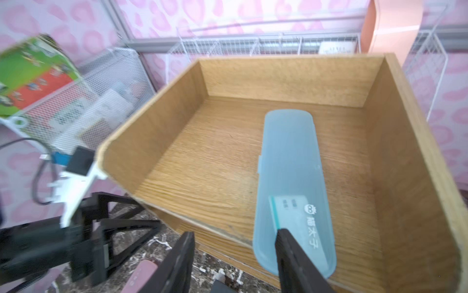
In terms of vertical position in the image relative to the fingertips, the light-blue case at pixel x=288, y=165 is further up.
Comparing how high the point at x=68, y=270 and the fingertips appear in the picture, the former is lower.
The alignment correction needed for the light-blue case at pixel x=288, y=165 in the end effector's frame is 0.071 m right and 0.025 m down.
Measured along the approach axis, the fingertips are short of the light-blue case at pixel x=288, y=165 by 0.115 m.
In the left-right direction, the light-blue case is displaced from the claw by 0.071 m right.
